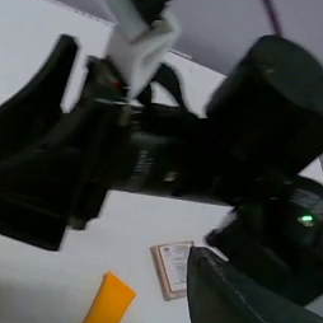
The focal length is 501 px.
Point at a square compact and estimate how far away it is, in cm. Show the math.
Pixel: (173, 266)
Edges: (171, 243), (179, 298)
Apparent size = √((179 - 171)² + (298 - 243)²) = 56 px
Real size ≈ 7.2 cm
Distance = focal length · real size / apparent size = 501 · 7.2 / 56 = 64.4 cm
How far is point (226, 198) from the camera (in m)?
0.340
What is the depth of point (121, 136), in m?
0.284
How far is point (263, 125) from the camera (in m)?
0.284
